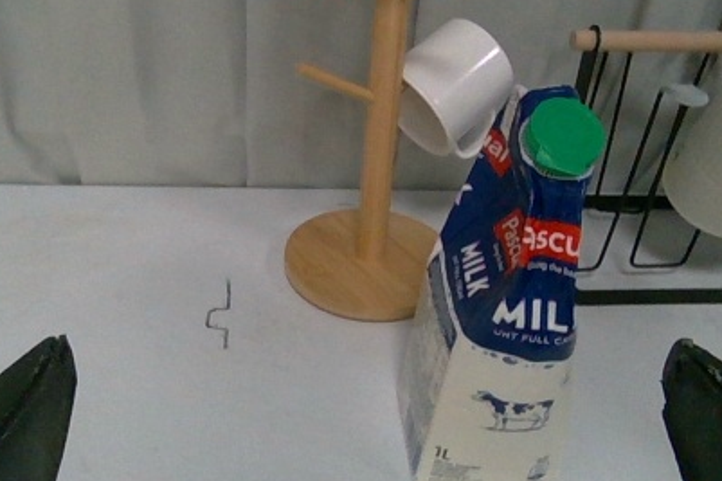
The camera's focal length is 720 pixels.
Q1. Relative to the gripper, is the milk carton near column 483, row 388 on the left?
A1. no

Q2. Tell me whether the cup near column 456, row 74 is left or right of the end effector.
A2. right

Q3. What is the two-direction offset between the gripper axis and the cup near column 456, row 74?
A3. right 3.8 in, then down 3.7 in

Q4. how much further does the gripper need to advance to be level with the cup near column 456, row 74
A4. 14.0 in

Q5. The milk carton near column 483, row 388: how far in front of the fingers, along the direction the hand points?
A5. 6.1 in

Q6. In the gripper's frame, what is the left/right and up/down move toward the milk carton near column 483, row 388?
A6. right 3.0 in, then down 6.5 in

